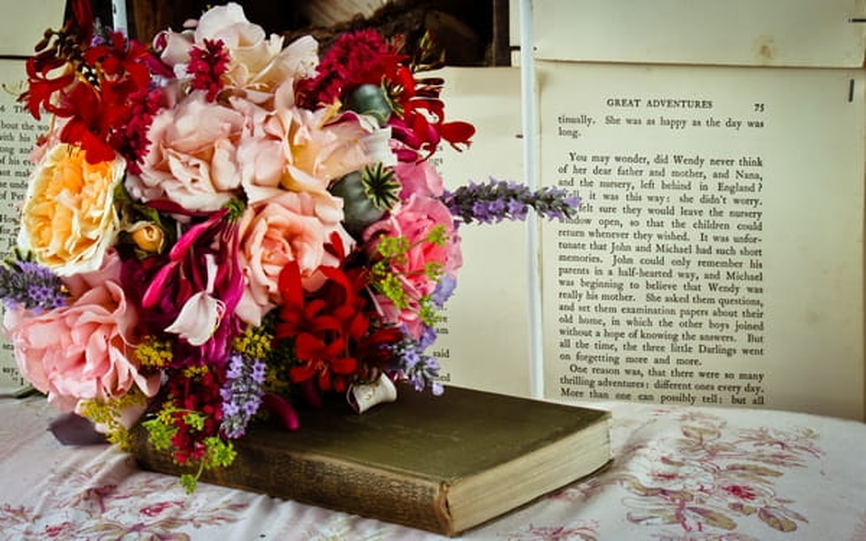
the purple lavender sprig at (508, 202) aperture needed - 15 mm
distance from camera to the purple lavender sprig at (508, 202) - 688 mm
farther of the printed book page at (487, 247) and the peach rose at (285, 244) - the printed book page
